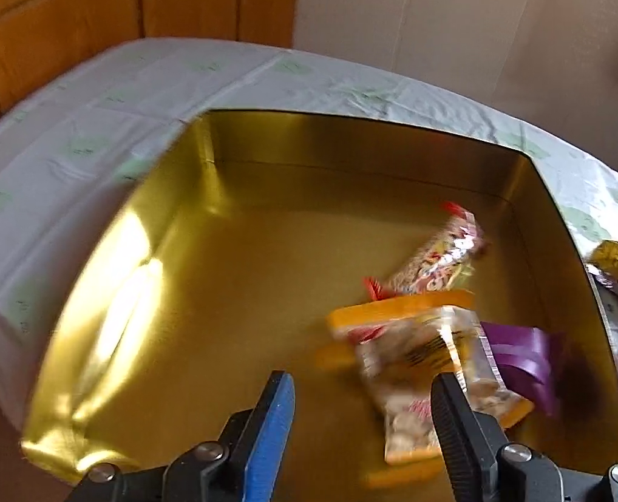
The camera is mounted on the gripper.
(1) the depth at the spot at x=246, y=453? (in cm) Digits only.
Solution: 7.4
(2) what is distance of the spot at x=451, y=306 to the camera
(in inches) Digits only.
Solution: 7.2
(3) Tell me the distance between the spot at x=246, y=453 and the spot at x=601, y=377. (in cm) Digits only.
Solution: 18.0
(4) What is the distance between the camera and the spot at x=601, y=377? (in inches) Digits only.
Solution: 5.6
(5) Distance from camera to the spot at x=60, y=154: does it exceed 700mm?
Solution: no
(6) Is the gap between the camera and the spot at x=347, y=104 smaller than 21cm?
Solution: no
